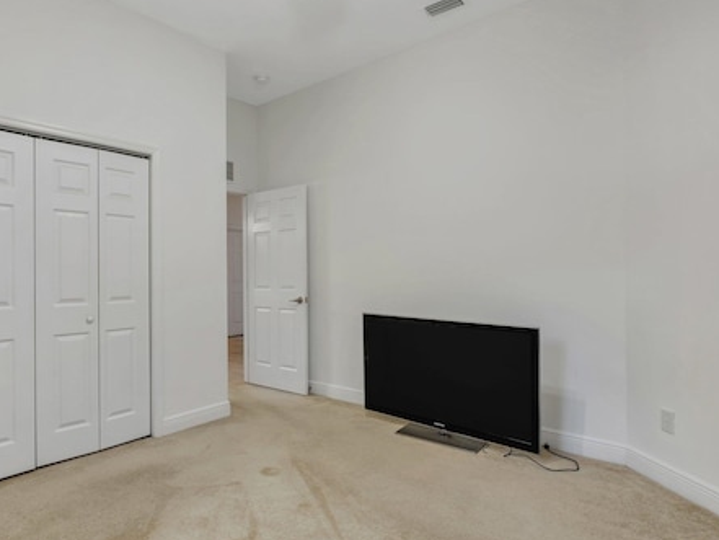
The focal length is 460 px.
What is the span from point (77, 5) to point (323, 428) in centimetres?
335

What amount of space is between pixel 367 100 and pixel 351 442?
288cm

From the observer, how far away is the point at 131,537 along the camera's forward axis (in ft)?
6.21

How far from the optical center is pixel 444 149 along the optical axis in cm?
374

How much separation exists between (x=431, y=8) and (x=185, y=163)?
208 centimetres

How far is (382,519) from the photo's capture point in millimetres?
2199

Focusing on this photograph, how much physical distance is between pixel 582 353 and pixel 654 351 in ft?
1.31

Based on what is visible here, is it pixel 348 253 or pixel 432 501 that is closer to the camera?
pixel 432 501

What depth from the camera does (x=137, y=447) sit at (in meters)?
2.91

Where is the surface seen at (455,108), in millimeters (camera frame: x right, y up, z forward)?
(706, 1235, 3689)

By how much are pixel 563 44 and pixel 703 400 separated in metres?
2.29

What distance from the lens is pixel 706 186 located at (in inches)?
102

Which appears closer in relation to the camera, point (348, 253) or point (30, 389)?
point (30, 389)

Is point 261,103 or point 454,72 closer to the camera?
point 454,72

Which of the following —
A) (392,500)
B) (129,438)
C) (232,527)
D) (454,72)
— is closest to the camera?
(232,527)

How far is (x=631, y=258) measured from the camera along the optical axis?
300 cm

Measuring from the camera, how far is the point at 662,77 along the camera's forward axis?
2843mm

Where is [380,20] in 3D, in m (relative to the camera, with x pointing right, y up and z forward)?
(0.13, 1.82, 3.45)

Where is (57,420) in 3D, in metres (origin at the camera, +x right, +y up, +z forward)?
(-1.90, -0.95, 2.61)

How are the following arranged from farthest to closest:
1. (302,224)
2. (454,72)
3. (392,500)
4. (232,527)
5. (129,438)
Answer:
(302,224) > (454,72) > (129,438) > (392,500) > (232,527)

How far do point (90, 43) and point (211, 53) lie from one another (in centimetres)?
99

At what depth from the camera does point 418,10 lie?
337 cm

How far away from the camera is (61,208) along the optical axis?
264 centimetres
